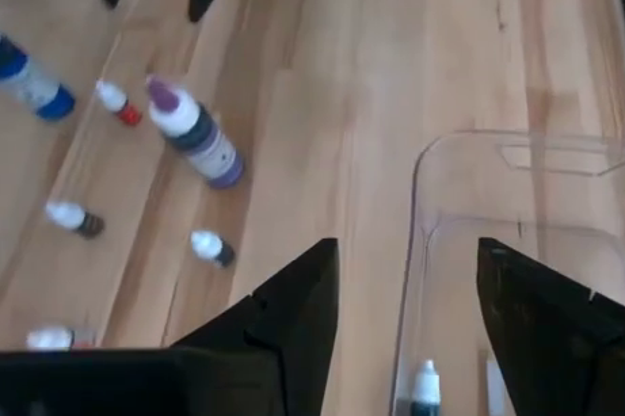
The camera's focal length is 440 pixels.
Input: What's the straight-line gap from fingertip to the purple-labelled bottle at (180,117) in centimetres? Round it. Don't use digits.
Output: twenty-two centimetres
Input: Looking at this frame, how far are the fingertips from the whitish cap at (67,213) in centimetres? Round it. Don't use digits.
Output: thirty-one centimetres
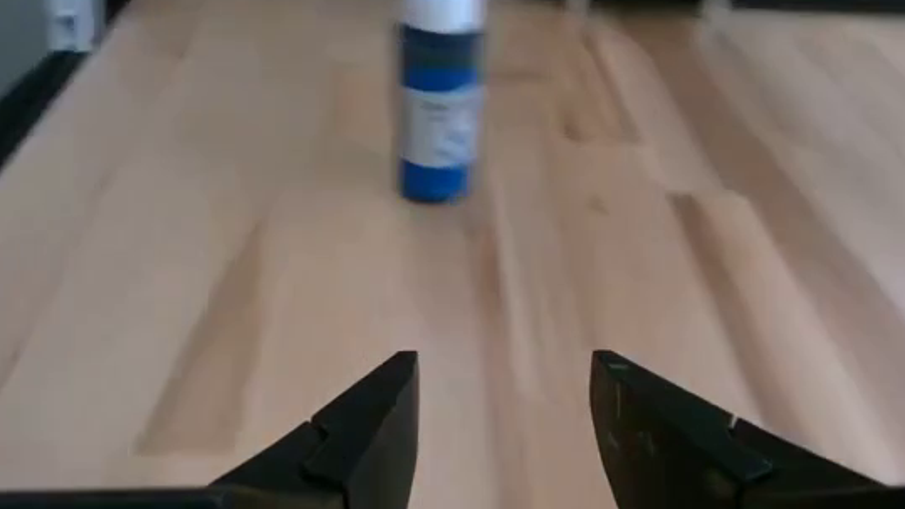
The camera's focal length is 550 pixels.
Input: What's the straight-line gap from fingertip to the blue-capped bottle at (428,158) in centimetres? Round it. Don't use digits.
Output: fourteen centimetres
